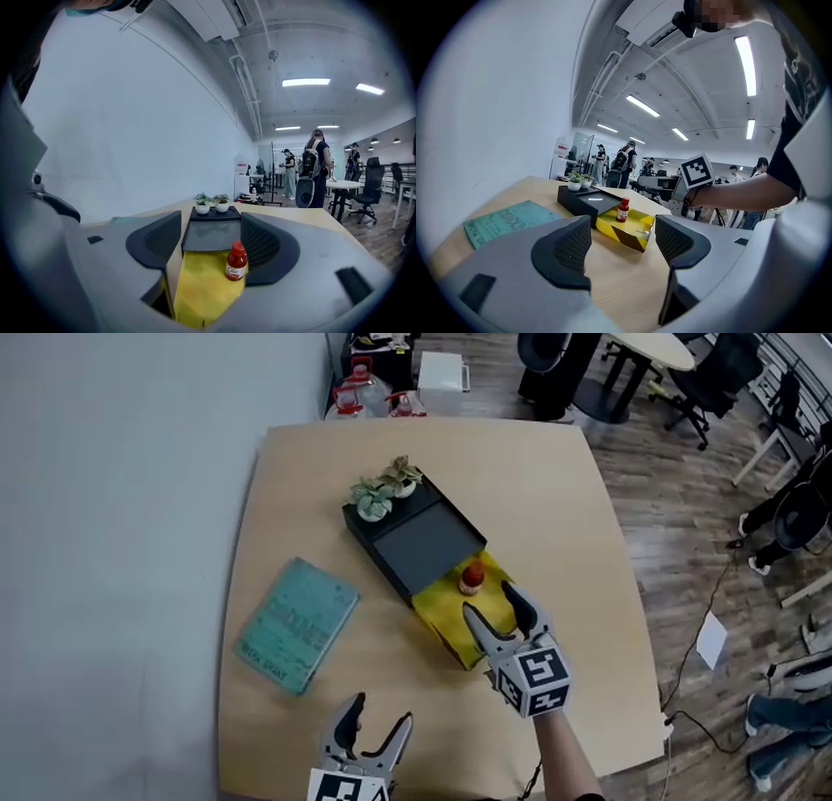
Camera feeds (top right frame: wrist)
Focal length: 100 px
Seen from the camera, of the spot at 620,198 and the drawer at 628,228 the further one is the spot at 620,198.
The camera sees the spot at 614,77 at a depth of 8.3 feet.
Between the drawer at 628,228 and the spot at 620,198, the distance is 0.5 feet.
